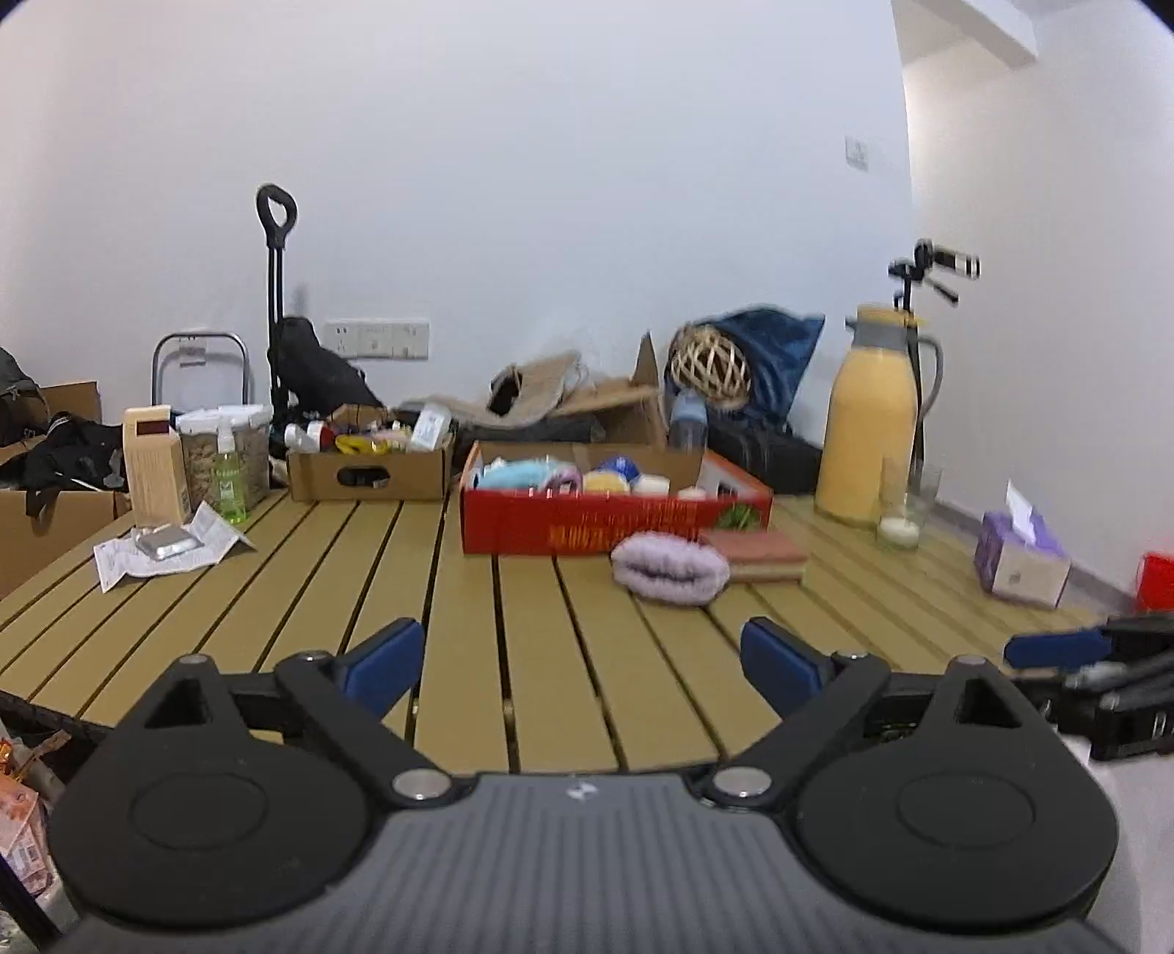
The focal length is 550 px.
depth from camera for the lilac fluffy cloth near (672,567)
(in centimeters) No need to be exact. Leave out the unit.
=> 48
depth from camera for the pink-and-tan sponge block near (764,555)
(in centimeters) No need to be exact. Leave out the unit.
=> 51
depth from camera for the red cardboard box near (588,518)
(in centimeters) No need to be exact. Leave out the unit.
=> 55
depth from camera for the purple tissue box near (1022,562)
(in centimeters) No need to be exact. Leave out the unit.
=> 46
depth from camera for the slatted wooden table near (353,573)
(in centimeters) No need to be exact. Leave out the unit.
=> 49
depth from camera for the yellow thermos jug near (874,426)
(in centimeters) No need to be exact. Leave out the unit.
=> 69
